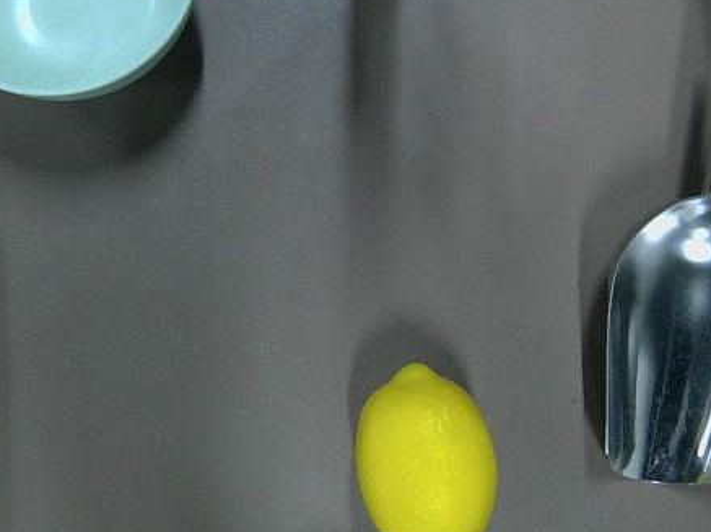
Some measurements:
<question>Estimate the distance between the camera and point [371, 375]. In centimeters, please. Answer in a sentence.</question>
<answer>It's roughly 38.6 centimetres from the lens.</answer>
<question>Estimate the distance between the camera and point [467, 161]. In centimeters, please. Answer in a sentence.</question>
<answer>It's roughly 40.1 centimetres from the lens.</answer>
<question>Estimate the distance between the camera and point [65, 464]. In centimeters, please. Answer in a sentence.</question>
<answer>It's roughly 36.9 centimetres from the lens.</answer>
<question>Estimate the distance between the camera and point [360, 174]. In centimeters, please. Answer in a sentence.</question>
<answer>It's roughly 39.5 centimetres from the lens.</answer>
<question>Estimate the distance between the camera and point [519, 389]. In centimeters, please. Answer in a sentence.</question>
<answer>It's roughly 39.3 centimetres from the lens.</answer>
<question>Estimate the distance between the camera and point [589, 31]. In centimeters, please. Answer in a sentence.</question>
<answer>It's roughly 41.3 centimetres from the lens.</answer>
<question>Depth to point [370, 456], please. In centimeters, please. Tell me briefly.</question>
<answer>33.7 centimetres.</answer>
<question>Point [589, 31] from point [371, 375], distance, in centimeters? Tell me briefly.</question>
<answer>About 22.0 centimetres apart.</answer>
